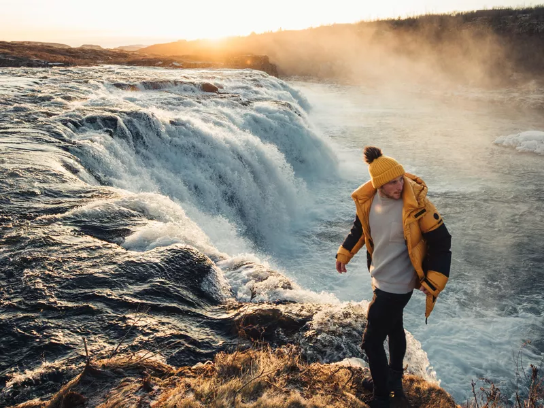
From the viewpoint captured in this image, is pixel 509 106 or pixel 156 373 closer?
pixel 156 373

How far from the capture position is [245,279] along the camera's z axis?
15.8 ft

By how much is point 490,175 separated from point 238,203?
949 cm

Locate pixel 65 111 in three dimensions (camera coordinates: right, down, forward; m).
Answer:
(-5.32, -2.39, 10.12)

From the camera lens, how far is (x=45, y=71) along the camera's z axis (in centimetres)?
1766

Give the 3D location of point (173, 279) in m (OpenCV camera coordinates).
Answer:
(-1.08, 0.84, 4.34)

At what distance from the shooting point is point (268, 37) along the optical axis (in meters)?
77.6

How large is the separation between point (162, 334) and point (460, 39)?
2187 inches

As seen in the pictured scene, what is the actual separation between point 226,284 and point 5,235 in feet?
9.09

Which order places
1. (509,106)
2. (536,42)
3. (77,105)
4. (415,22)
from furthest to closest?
1. (415,22)
2. (536,42)
3. (509,106)
4. (77,105)

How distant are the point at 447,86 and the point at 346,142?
81.2 ft

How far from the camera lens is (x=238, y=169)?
10.2m

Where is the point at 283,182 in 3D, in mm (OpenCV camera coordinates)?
(348, -626, 11484)

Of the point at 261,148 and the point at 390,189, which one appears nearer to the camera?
the point at 390,189

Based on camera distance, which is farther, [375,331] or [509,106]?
[509,106]

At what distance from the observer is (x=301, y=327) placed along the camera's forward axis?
3.89 meters

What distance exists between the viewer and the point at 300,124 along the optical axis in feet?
50.3

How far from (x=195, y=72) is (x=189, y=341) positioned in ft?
75.9

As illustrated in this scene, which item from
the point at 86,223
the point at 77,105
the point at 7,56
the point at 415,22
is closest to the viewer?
the point at 86,223

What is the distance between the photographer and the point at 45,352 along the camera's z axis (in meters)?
3.11

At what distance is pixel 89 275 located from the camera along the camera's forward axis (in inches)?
166

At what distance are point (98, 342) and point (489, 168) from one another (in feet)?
48.6

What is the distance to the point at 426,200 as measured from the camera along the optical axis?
2631mm
